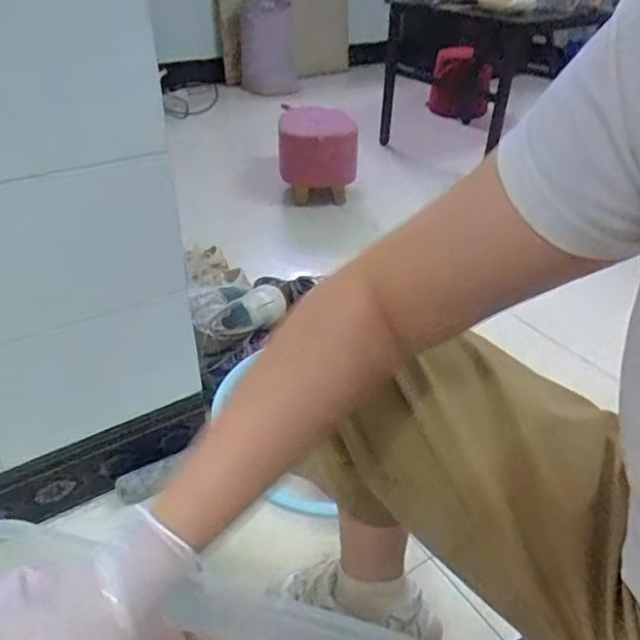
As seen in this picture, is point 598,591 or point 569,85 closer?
point 569,85

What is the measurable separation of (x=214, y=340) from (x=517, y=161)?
2.820 feet

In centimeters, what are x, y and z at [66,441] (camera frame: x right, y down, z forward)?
(-37.0, 17.8, 83.2)

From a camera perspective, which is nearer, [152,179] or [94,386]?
[152,179]

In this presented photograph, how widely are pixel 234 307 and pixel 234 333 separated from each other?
5.2cm

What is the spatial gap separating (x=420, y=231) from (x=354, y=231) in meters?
1.737

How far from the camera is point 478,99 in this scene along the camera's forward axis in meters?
2.574

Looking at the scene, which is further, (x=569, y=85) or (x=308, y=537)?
(x=308, y=537)

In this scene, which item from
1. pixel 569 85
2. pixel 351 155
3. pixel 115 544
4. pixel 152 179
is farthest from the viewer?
pixel 351 155

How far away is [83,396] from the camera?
82.1 centimetres

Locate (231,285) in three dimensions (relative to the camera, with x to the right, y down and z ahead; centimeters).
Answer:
(-20.3, -7.8, 130.8)

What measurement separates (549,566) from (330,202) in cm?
155.8

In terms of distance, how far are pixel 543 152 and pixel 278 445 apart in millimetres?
219

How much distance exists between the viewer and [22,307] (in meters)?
0.715

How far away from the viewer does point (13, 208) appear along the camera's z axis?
643mm

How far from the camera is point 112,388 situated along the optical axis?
0.844 metres

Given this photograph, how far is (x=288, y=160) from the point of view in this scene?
1.811 m

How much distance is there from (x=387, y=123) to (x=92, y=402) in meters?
1.839

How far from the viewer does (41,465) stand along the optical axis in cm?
82.3

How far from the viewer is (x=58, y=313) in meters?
0.741

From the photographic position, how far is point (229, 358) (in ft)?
3.490

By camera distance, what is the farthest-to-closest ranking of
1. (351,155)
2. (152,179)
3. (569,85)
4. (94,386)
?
(351,155), (94,386), (152,179), (569,85)

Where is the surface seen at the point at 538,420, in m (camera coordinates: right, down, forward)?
(0.178, 0.082, 0.464)
